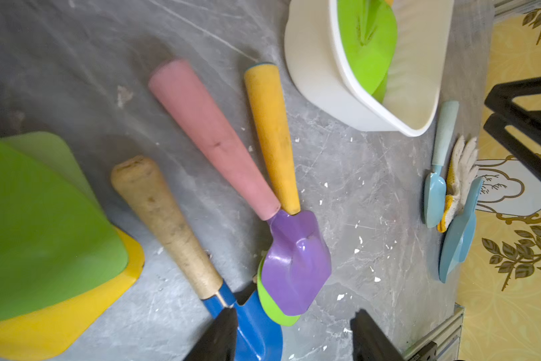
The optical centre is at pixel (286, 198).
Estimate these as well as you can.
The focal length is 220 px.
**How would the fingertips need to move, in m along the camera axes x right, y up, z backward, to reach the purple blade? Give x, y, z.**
(0.006, -0.006, -0.079)

